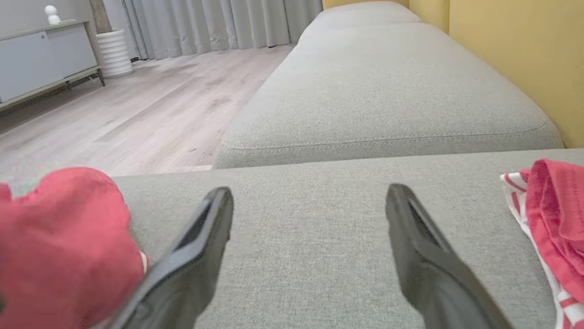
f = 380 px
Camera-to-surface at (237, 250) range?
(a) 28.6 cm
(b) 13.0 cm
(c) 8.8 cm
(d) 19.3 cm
a

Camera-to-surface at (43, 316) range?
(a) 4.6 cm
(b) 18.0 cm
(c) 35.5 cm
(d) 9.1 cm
b

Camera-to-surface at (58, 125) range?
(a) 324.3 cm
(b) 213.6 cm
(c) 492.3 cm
b

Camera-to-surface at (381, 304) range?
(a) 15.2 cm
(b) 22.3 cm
b

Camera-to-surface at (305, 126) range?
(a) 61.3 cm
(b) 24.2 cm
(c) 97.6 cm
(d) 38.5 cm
a

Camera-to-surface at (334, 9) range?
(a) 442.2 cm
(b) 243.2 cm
b

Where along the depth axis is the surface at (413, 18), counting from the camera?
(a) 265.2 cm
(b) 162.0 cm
b

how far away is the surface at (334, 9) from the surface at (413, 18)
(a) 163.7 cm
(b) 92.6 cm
b

